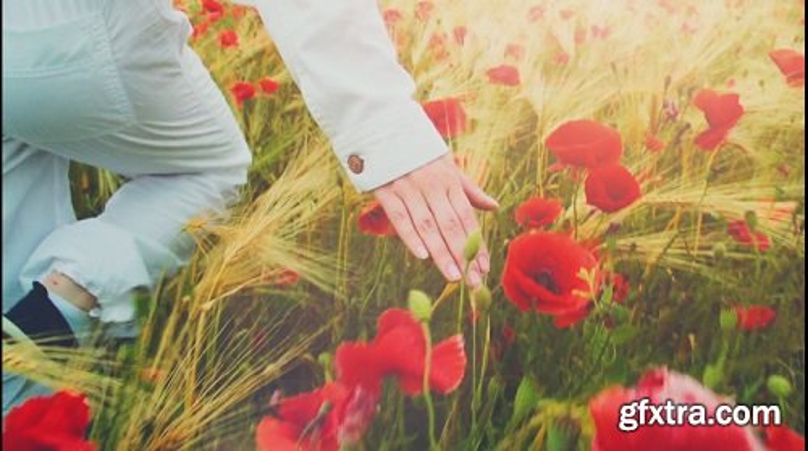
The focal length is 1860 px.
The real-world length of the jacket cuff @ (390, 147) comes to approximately 0.12m.
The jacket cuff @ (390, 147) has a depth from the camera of 2.13m.
